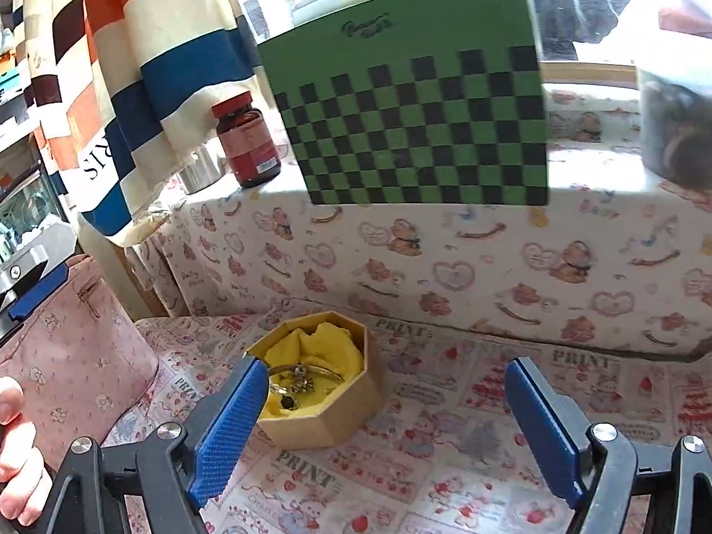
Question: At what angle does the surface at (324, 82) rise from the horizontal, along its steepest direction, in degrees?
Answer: 85 deg

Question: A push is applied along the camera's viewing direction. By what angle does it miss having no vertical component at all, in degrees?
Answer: 31 deg

